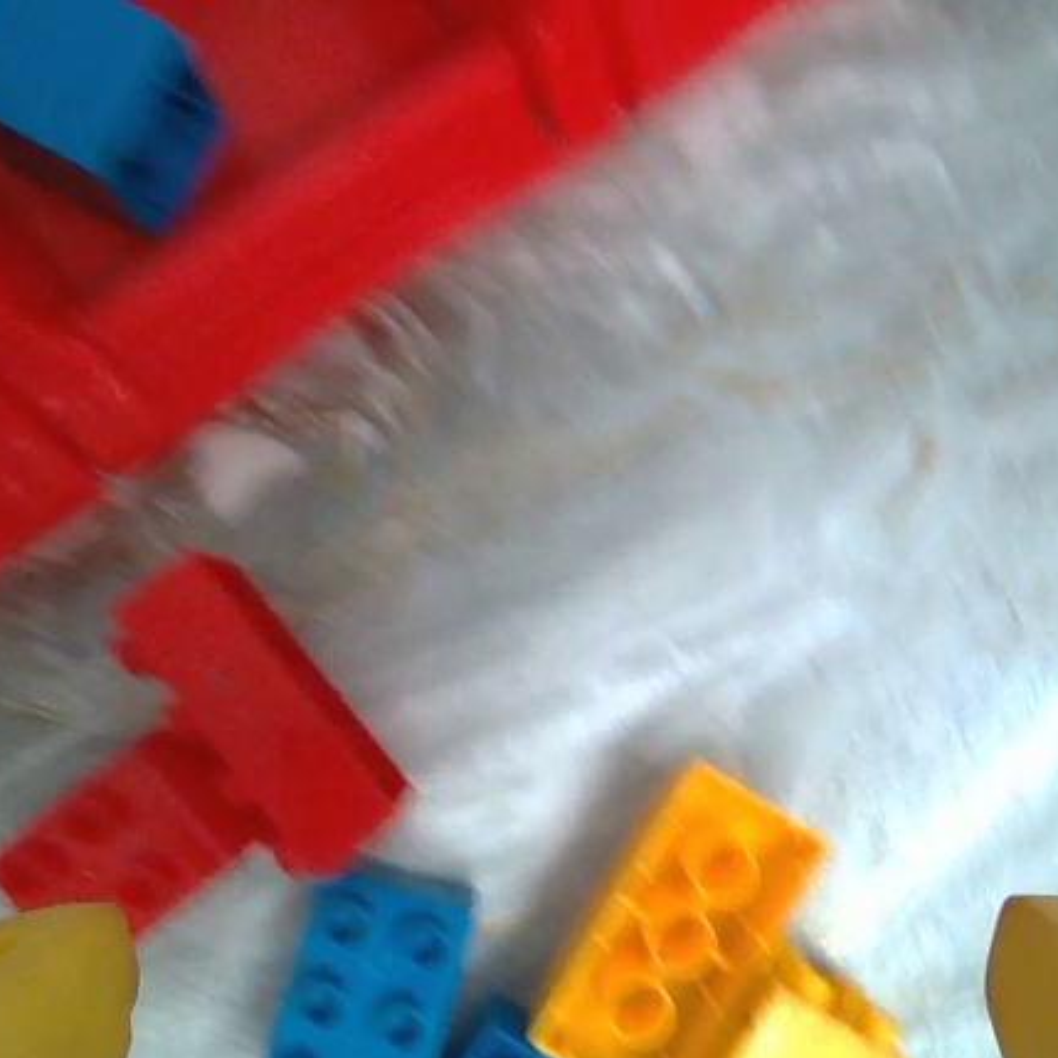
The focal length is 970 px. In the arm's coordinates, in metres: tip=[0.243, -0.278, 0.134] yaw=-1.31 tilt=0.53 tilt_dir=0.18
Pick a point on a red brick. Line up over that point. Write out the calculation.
Red brick: at (223, 741)
Where the gripper would land: (531, 800)
Offset right in the image ≈ -0.057 m
Offset up in the image ≈ 0.015 m
Image right, in the arm's axes = (cos(yaw), sin(yaw)) = (cos(-1.31), sin(-1.31)) = (0.258, -0.966)
Image up, in the arm's axes = (-sin(yaw), cos(yaw)) = (0.966, 0.258)
Move = offset right · image right + offset up · image up = -0.057 · (0.258, -0.966) + 0.015 · (0.966, 0.258) = (0.000, 0.059) m
Goal = tip + move = (0.243, -0.278) + (0.000, 0.059) = (0.243, -0.219) m
Length of the move = √(0.000² + 0.059²) = 0.059 m
Lined up before moving (within 0.02 m)? 0.059 ≥ 0.02, so no
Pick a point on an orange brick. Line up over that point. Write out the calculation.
Orange brick: at (691, 926)
Where the gripper would land: (531, 800)
Offset right in the image ≈ 0.031 m
Offset up in the image ≈ -0.022 m
Image right, in the arm's axes = (cos(yaw), sin(yaw)) = (cos(-1.31), sin(-1.31)) = (0.258, -0.966)
Image up, in the arm's axes = (-sin(yaw), cos(yaw)) = (0.966, 0.258)
Move = offset right · image right + offset up · image up = 0.031 · (0.258, -0.966) + (-0.022) · (0.966, 0.258) = (-0.013, -0.036) m
Goal = tip + move = (0.243, -0.278) + (-0.013, -0.036) = (0.230, -0.314) m
Length of the move = √((-0.013)² + (-0.036)²) = 0.038 m
Lined up before moving (within 0.02 m)? 0.038 ≥ 0.02, so no
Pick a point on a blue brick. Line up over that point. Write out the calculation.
Blue brick: at (366, 995)
Where the gripper would land: (531, 800)
Offset right in the image ≈ -0.032 m
Offset up in the image ≈ -0.035 m
Image right, in the arm's axes = (cos(yaw), sin(yaw)) = (cos(-1.31), sin(-1.31)) = (0.258, -0.966)
Image up, in the arm's axes = (-sin(yaw), cos(yaw)) = (0.966, 0.258)
Move = offset right · image right + offset up · image up = -0.032 · (0.258, -0.966) + (-0.035) · (0.966, 0.258) = (-0.042, 0.022) m
Goal = tip + move = (0.243, -0.278) + (-0.042, 0.022) = (0.201, -0.256) m
Length of the move = √((-0.042)² + 0.022²) = 0.047 m
Lined up before moving (within 0.02 m)? 0.047 ≥ 0.02, so no
